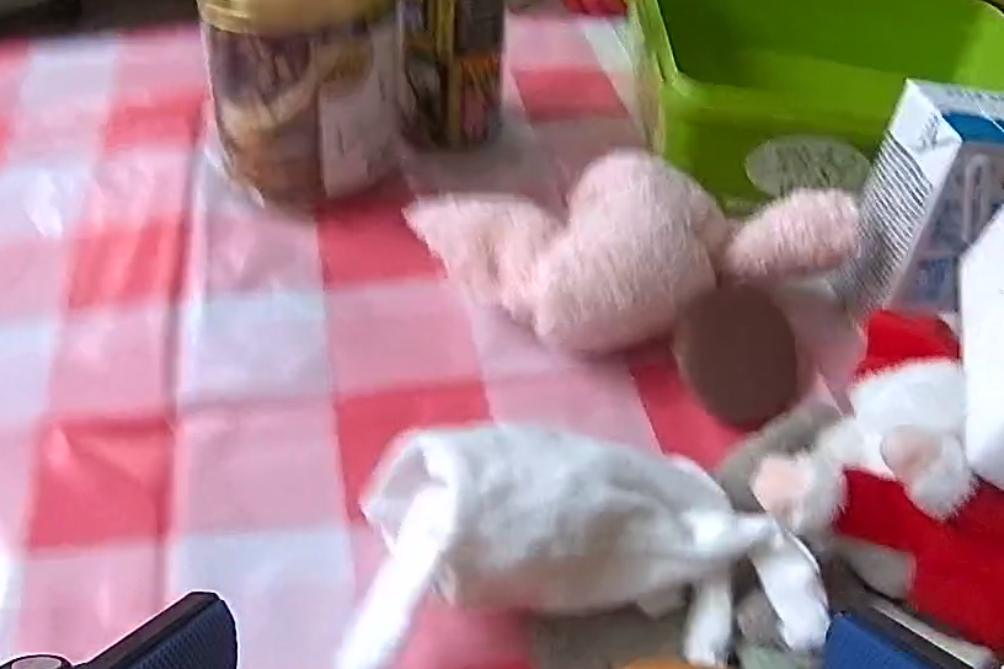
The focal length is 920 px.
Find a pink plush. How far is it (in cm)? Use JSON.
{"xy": [613, 260], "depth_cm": 31.2}
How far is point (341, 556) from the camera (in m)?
0.280
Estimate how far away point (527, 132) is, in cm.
44.4
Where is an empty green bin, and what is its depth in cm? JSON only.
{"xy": [797, 62], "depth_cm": 53.5}
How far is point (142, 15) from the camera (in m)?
1.131
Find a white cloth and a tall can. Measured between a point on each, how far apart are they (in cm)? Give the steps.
White cloth: at (561, 517), depth ≈ 23.7 cm
Tall can: at (452, 3), depth ≈ 37.1 cm
Gap across the image ≈ 20.6 cm
Depth gap = 37.1 - 23.7 = 13.4 cm
Straight-line distance = sqrt(gap across the image^2 + depth gap^2) = sqrt(20.6^2 + 13.4^2) = 24.6 cm
